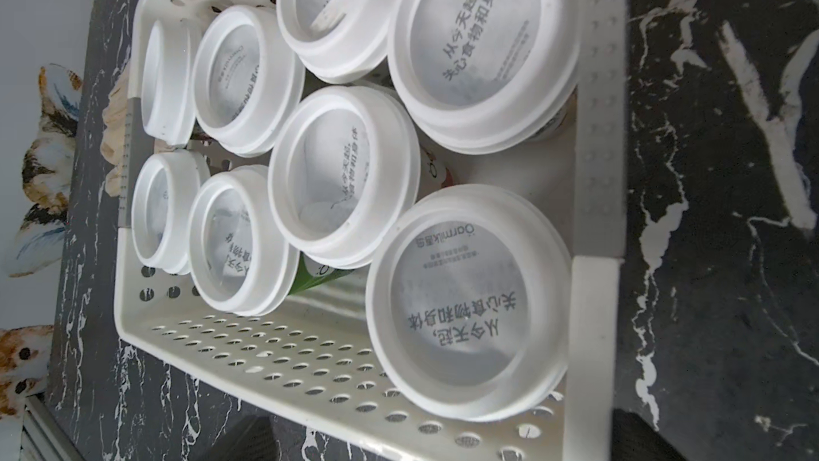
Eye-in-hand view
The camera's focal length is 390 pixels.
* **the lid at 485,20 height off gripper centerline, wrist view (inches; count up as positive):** 3.3
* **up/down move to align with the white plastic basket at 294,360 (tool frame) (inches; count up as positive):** -2.5
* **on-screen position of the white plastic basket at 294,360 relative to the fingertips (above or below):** above
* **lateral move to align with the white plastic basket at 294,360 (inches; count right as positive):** -3.0
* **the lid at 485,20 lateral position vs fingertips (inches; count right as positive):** 0.5
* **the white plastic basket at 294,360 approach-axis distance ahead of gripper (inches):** 3.2
